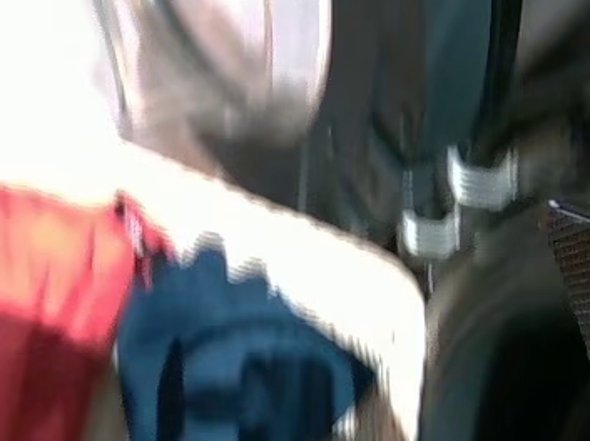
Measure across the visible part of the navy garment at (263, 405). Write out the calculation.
Real span ≈ 12.3 cm
Edge pixels: (124, 405), (356, 405)
Apparent span = 356 − 124 = 232 px
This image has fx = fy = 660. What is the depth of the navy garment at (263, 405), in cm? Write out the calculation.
Distance from the camera = focal length × real span ÷ apparent span = 660 × 12.3 ÷ 232 = 35.0 cm
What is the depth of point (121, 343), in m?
0.349
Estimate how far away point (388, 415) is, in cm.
34.0
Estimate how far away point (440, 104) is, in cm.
25.4
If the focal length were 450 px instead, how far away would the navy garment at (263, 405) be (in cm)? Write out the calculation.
Distance from the camera = focal length × real span ÷ apparent span = 450 × 12.3 ÷ 232 = 23.9 cm
